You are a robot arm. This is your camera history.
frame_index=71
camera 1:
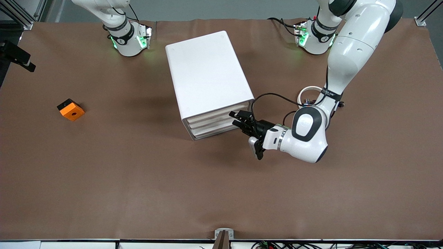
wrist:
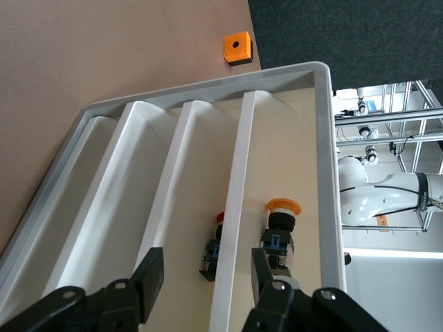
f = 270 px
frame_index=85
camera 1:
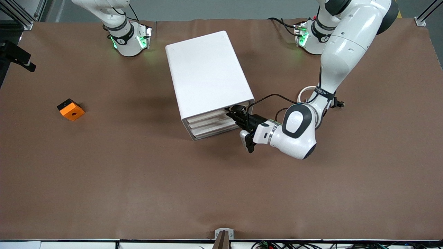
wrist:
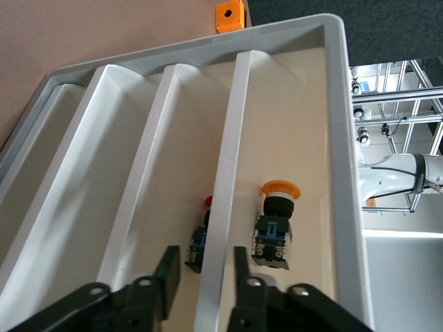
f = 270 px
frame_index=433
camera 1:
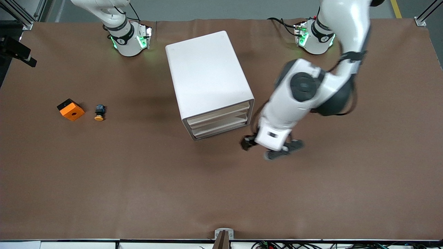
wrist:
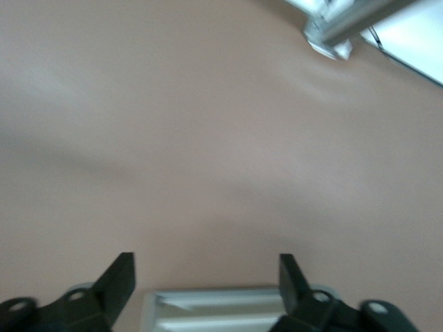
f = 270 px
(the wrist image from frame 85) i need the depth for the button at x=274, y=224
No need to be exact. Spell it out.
twenty-four centimetres
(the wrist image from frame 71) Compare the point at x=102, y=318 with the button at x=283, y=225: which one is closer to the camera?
the point at x=102, y=318
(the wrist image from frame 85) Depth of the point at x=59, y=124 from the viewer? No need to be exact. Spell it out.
twenty-six centimetres
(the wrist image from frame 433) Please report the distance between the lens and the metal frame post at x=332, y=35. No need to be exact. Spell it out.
forty centimetres
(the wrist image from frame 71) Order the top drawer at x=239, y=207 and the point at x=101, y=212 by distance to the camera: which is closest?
the top drawer at x=239, y=207
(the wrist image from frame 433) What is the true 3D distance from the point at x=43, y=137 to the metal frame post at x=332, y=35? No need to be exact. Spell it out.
forty-five centimetres
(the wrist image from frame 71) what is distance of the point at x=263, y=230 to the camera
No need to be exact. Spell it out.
twenty-nine centimetres
